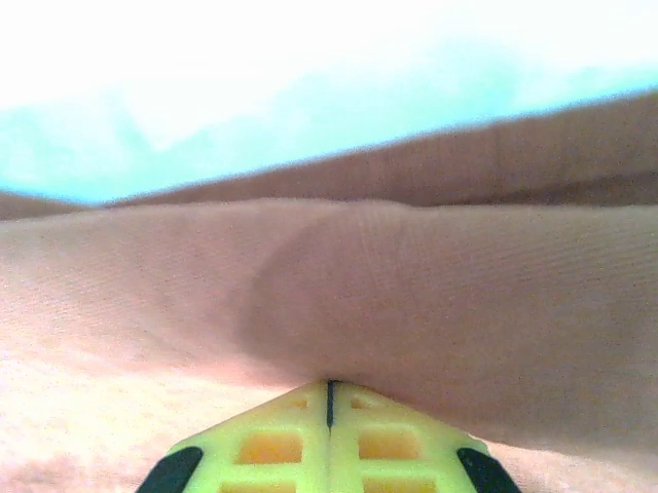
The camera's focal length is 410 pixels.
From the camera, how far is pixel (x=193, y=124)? About 10.3cm.
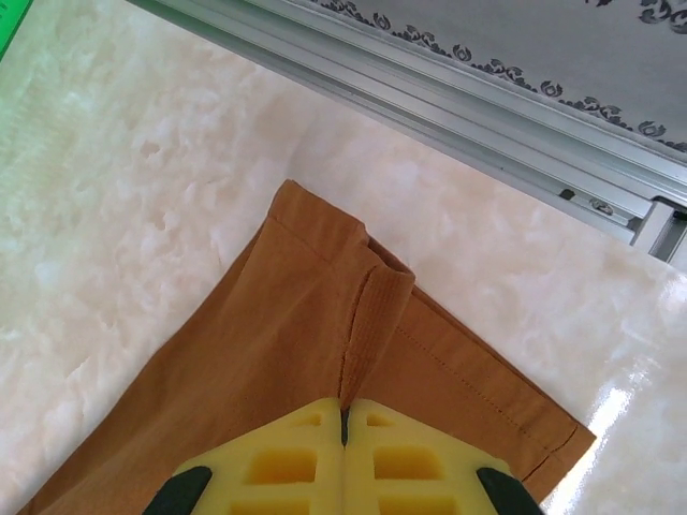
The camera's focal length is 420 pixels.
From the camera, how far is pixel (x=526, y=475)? About 20.0cm.
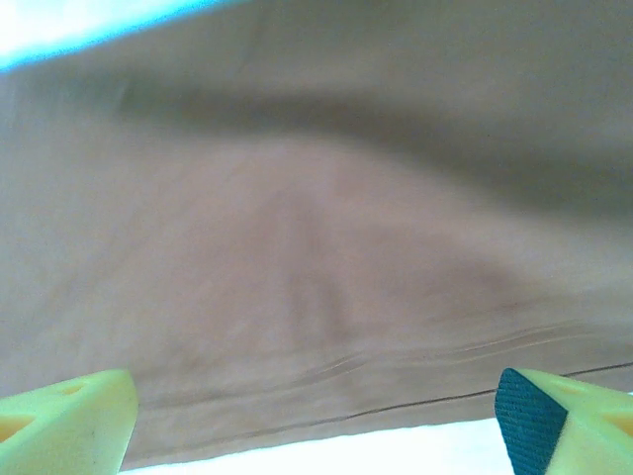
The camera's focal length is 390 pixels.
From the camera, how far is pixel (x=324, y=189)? About 17.5cm.
